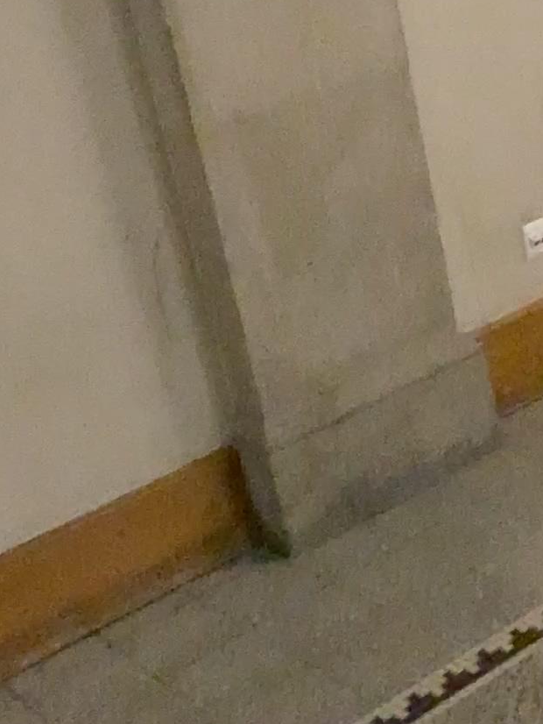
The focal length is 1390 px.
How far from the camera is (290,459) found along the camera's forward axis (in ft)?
9.43

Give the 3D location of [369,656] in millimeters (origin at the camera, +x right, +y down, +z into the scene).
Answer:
(175, 529, 2498)

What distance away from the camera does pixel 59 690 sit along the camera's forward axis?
2.63 m

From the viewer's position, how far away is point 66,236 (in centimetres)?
265

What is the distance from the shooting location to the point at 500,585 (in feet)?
8.60

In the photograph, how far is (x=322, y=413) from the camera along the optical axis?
2.90 meters

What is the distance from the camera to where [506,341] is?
3296 mm

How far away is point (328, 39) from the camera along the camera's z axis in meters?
2.77

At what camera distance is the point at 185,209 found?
2.76 meters

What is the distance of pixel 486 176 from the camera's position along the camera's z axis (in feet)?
10.5
